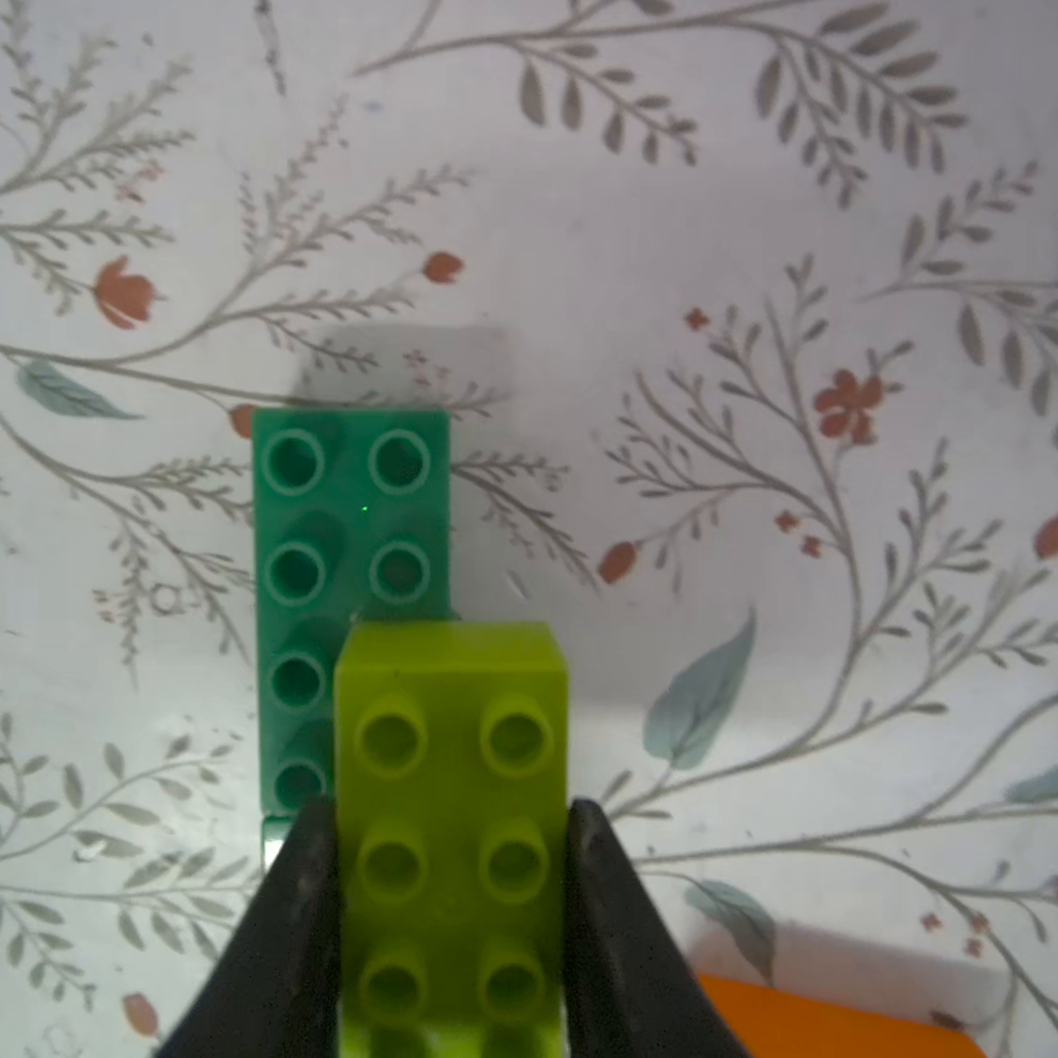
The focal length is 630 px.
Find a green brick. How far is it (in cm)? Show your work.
Location: (451, 694)
Edges: (339, 840), (564, 840)
Apparent size = 564 - 339 = 225 px
True size ≈ 2.9 cm
Distance = focal length * true size / apparent size = 630 * 2.9 / 225 = 8.1 cm
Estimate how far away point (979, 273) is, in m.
0.118
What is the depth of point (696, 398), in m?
0.120
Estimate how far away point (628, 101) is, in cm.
11.5
